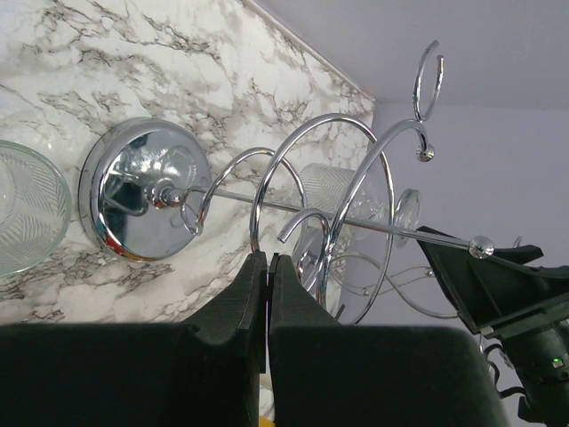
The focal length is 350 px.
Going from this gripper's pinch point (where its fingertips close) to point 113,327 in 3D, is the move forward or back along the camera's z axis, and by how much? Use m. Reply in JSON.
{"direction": "back", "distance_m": 0.115}

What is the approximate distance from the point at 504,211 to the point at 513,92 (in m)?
0.243

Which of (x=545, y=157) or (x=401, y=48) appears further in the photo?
(x=545, y=157)

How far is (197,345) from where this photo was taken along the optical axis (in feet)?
0.136

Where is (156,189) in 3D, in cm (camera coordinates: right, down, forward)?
(-13.2, -2.8, 35.1)

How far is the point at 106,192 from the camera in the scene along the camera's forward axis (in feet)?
1.018

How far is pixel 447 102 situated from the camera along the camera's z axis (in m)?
0.773

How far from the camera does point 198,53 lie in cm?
37.9

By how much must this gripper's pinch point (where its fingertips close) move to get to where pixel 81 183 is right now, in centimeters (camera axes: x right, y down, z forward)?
(-17.3, -4.9, 15.3)

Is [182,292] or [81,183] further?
[182,292]

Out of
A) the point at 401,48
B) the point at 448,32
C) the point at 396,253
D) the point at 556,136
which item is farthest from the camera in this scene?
the point at 396,253

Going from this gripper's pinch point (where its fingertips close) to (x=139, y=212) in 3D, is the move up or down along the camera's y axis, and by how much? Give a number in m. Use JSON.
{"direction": "up", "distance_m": 0.024}

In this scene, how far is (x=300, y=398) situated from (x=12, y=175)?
31.4 cm

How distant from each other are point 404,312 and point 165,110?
28.56 inches

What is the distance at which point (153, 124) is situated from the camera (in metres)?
0.337

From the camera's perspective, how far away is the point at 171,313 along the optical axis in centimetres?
42.3

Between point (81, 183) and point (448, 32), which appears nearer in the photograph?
point (81, 183)

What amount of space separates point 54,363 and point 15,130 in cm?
29.7

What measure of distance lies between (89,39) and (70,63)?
0.027 metres

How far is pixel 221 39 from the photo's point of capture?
403 mm

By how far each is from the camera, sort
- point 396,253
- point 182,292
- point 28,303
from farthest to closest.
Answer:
point 396,253 → point 182,292 → point 28,303

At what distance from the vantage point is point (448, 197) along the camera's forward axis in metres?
0.798

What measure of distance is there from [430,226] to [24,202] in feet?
2.538

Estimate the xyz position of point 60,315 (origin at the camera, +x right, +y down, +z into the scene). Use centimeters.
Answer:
(-20.5, 8.8, 31.0)

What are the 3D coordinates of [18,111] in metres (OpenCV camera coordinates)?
(-0.199, -0.078, 0.254)

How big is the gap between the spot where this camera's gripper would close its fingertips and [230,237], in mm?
347

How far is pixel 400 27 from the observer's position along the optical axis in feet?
1.524
